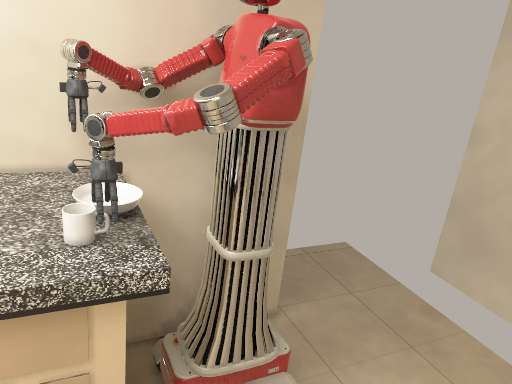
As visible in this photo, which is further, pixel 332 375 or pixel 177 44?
pixel 332 375

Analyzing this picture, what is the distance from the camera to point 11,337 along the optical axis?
1.038 m

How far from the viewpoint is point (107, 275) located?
1.025 m

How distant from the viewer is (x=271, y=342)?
5.833ft

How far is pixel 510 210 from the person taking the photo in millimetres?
2629

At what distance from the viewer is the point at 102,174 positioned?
1.104 meters

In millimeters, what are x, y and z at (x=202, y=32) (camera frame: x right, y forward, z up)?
(-220, 1717, 656)

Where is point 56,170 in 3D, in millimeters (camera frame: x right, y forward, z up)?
(-795, 1662, 86)

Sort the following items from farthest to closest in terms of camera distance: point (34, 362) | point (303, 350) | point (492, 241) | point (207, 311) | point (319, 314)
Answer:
point (492, 241) > point (319, 314) > point (303, 350) > point (207, 311) > point (34, 362)

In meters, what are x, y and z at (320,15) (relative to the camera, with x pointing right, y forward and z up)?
(0.297, 1.920, 0.812)

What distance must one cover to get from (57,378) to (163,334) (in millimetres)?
1064

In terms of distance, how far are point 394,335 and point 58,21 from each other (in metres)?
2.282

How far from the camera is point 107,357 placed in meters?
1.189

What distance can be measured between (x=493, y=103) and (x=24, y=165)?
2698 mm

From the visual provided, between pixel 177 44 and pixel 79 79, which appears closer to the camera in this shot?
pixel 79 79

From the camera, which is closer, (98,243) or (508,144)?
(98,243)

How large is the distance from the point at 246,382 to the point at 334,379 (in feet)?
1.655

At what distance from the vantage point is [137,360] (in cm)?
200.5

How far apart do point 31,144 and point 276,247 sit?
51.09 inches

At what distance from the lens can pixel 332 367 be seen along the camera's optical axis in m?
2.115

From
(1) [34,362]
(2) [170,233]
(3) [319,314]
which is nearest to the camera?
(1) [34,362]

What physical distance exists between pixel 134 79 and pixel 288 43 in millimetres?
676

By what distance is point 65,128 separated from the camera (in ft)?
5.319
